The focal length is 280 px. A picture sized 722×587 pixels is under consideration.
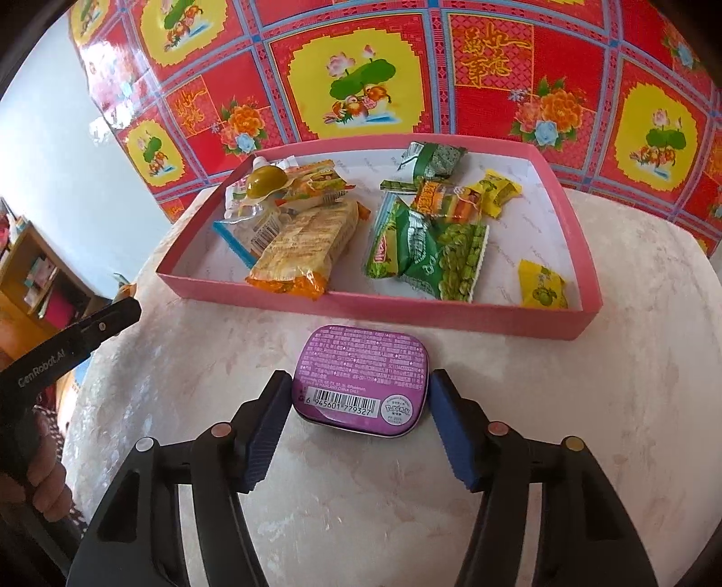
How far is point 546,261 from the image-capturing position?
0.148 meters

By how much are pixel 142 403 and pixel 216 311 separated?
9.2 cm

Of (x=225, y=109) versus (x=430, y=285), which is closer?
(x=430, y=285)

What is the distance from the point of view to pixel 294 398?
0.368 ft

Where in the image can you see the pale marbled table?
(587, 429)

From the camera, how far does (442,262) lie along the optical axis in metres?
0.126

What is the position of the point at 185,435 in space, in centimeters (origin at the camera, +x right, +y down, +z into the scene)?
(-10.5, 7.9, 12.6)

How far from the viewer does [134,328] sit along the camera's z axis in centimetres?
18.3

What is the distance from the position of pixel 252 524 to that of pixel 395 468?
0.256 ft

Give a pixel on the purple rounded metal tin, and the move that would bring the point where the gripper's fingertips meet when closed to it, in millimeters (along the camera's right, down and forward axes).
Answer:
[361, 375], offset (-1, -6, -15)

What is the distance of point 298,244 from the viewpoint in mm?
143

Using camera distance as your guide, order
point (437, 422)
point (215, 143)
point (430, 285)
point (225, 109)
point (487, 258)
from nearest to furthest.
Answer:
point (437, 422) → point (430, 285) → point (487, 258) → point (225, 109) → point (215, 143)

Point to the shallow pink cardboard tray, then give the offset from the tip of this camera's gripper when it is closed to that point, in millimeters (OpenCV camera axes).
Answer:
(451, 316), offset (40, -30, -7)

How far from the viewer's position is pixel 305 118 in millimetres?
216

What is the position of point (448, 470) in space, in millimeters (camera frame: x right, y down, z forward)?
(38, 73, 101)

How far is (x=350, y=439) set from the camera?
0.116 metres

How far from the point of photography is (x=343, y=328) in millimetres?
130

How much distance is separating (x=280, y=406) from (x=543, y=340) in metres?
0.132

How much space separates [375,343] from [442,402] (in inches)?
1.60

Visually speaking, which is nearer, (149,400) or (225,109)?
(149,400)
